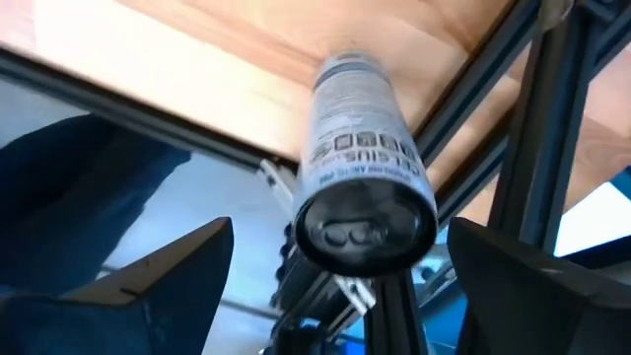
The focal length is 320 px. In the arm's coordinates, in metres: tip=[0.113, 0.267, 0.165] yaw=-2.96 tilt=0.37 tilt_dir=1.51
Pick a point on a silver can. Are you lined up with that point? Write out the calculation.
Silver can: pixel (359, 158)
Going straight down, the gripper lands at: (347, 196)
Gap right in the image ~ 0.004 m
Gap up in the image ~ 0.008 m
Image right, in the arm's axes = (cos(yaw), sin(yaw)) = (cos(-2.96), sin(-2.96)) = (-0.984, -0.181)
Image up, in the arm's axes = (-sin(yaw), cos(yaw)) = (0.181, -0.984)
Move = gap right * image right + gap up * image up = 0.004 * (-0.984, -0.181) + 0.008 * (0.181, -0.984) = (-0.002, -0.009) m
Target = tip + move = (0.113, 0.267) + (-0.002, -0.009) = (0.111, 0.258) m
Length of the move = sqrt((-0.002)**2 + (-0.009)**2) = 0.009 m
Lined up (within 0.02 m)? 0.009 < 0.02, so yes
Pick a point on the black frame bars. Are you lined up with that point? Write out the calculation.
Black frame bars: pixel (537, 128)
Going straight down, the gripper lands at: (347, 196)
Gap right in the image ~ 0.086 m
Gap up in the image ~ 0.007 m
Image right, in the arm's axes = (cos(yaw), sin(yaw)) = (cos(-2.96), sin(-2.96)) = (-0.984, -0.181)
Image up, in the arm's axes = (-sin(yaw), cos(yaw)) = (0.181, -0.984)
Move = gap right * image right + gap up * image up = 0.086 * (-0.984, -0.181) + 0.007 * (0.181, -0.984) = (-0.083, -0.022) m
Target = tip + move = (0.113, 0.267) + (-0.083, -0.022) = (0.030, 0.245) m
Length of the move = sqrt((-0.083)**2 + (-0.022)**2) = 0.086 m
Lined up (within 0.02 m)? 0.086 >= 0.02, so no
